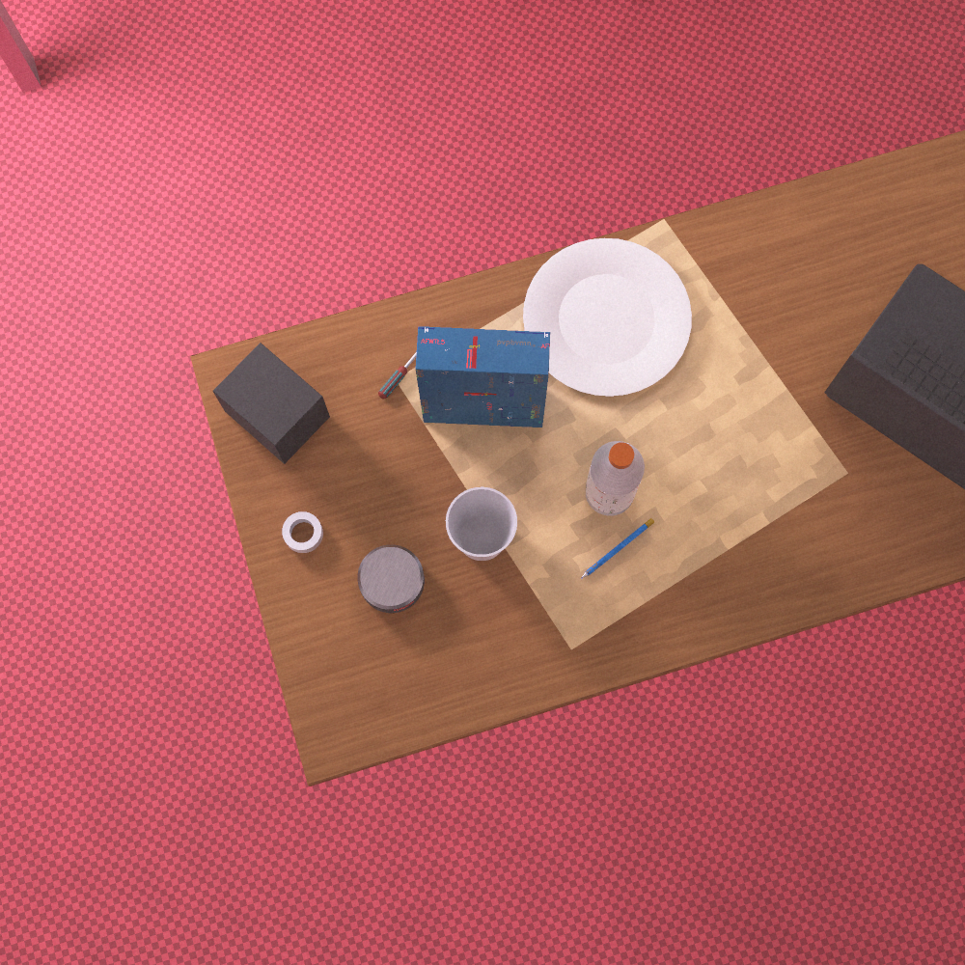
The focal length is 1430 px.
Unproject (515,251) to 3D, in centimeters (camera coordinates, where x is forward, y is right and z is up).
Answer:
(272.2, 6.3, 43.9)

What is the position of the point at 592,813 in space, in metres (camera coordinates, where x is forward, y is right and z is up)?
(2.457, 0.189, -0.568)

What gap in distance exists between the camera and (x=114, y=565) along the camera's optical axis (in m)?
2.572

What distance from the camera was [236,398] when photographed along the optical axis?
184.3cm

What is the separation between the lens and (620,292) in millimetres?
1968

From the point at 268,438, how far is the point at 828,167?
4.708 feet

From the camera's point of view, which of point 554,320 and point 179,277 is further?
point 179,277

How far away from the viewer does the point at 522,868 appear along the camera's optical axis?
243.4 centimetres

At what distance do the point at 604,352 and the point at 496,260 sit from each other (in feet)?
2.698

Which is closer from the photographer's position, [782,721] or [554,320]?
[554,320]

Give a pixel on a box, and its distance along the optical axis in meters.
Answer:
(482,375), 1.728 meters

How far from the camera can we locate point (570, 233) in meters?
2.731

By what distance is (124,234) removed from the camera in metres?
2.736

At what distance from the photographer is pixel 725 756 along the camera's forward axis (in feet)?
8.137

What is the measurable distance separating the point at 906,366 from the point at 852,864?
0.951 metres

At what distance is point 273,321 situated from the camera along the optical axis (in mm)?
2689

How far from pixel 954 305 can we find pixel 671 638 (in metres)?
0.605

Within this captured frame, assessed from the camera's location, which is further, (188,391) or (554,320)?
(188,391)
